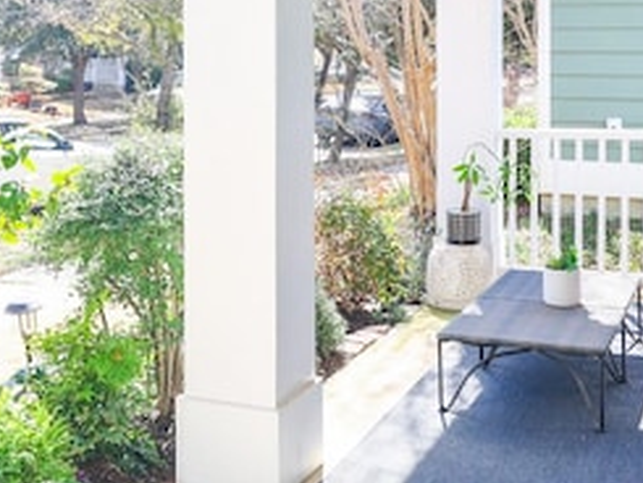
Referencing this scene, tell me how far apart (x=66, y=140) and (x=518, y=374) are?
11.7 ft

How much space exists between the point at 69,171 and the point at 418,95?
376 centimetres

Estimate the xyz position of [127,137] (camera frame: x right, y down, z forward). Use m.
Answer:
(-0.77, -0.41, 4.19)

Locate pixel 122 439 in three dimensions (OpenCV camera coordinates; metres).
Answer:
(-0.69, 0.68, 3.70)

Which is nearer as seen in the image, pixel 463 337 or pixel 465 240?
pixel 463 337

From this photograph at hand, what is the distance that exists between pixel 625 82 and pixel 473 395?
479cm

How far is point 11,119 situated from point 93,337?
12.5 feet

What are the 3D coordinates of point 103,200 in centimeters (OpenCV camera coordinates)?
(-79, -15, 389)

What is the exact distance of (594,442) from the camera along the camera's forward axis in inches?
157

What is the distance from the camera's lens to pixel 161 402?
164 inches

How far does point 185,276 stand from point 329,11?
4.84m

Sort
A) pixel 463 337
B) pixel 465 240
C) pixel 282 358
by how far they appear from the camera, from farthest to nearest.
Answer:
pixel 465 240 → pixel 463 337 → pixel 282 358

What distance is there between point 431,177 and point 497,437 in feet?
11.2

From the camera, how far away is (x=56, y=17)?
8.16 meters

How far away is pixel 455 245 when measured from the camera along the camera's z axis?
6.19m

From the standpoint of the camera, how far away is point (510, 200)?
6.24 meters

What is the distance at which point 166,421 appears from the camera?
4112 mm

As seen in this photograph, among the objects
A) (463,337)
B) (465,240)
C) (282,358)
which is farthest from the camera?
(465,240)

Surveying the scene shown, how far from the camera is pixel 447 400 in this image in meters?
4.52

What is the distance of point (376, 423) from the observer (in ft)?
13.9

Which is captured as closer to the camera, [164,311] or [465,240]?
[164,311]

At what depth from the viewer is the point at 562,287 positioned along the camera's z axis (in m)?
4.66
